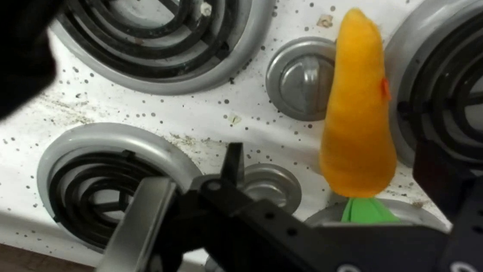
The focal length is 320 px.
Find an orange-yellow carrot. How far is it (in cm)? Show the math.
Location: (358, 112)
Opposite edges: (325, 116), (388, 116)
Span in the image = 388 - 325 = 63 px
Real span ≈ 3.3 cm
Depth = focal length × real span / span in the image = 320 × 3.3 / 63 = 16.8 cm
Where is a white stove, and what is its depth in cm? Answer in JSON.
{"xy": [207, 112], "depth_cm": 21.1}
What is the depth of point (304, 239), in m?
0.085
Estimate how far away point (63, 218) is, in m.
0.244
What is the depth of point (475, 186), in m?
0.123
